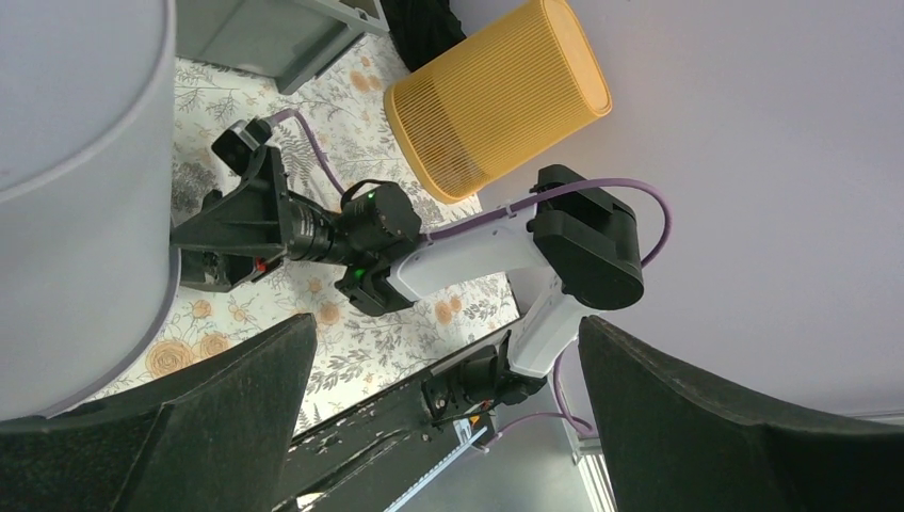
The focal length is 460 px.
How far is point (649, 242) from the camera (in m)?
0.84
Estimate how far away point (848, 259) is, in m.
0.69
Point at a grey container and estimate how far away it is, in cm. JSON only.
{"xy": [280, 40], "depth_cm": 52.8}
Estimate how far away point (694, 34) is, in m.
0.75
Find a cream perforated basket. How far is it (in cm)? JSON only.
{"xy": [510, 91], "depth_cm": 68.1}
